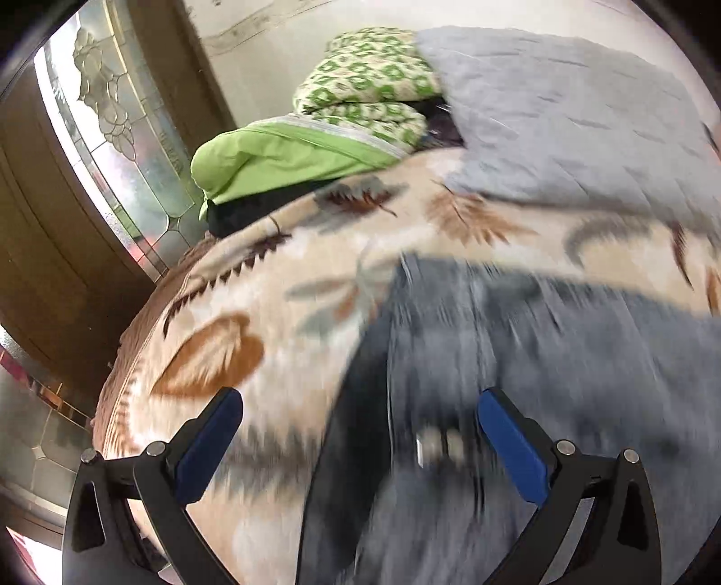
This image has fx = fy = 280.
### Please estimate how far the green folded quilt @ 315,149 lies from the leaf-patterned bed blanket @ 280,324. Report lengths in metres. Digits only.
0.295

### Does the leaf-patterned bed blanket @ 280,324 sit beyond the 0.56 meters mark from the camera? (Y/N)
N

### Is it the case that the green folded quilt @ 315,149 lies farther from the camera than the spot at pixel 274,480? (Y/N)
Y

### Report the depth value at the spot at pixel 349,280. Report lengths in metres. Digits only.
0.305

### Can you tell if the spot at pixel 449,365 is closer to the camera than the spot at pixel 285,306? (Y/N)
Y

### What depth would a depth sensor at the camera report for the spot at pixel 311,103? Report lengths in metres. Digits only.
0.368

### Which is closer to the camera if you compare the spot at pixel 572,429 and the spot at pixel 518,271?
spot at pixel 572,429

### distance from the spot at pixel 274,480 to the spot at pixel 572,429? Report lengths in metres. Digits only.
0.219

